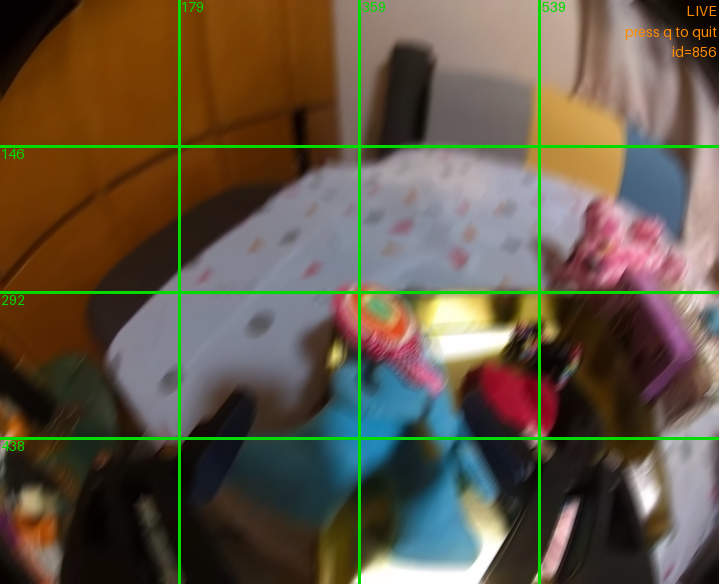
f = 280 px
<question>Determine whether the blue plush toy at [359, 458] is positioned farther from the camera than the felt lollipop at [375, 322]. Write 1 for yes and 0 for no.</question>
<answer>0</answer>
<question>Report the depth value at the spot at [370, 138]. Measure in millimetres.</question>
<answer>1169</answer>
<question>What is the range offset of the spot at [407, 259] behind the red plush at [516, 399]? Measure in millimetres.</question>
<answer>179</answer>
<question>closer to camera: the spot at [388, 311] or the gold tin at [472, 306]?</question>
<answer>spot at [388, 311]</answer>
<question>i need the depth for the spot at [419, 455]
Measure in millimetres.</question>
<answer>133</answer>
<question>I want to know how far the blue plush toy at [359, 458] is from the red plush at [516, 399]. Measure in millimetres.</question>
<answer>132</answer>
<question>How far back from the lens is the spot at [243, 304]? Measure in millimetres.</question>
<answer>320</answer>
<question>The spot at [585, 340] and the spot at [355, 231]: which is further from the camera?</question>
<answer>spot at [355, 231]</answer>
